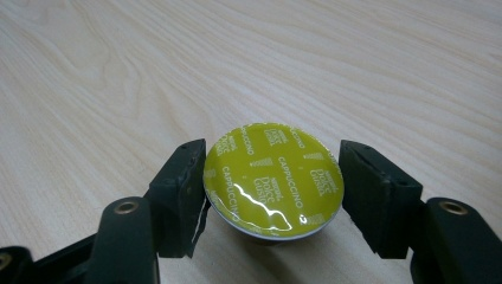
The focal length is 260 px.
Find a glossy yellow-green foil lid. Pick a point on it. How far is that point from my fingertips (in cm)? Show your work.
Where the fingertips would meet: pixel (270, 156), depth ≈ 11.2 cm
Glossy yellow-green foil lid: pixel (274, 181), depth ≈ 8.1 cm
Forward = object depth - fingertip depth = 8.1 - 11.2 = -3.1 cm
Right of the fingertips ≈ -0.1 cm
Down from the fingertips ≈ 0.6 cm
Distance = √(forward² + right² + down²) = √((-3.1)² + (-0.1)² + 0.6²) = 3.2 cm
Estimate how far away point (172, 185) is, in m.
0.066
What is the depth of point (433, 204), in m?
0.064
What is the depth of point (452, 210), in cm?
6.3
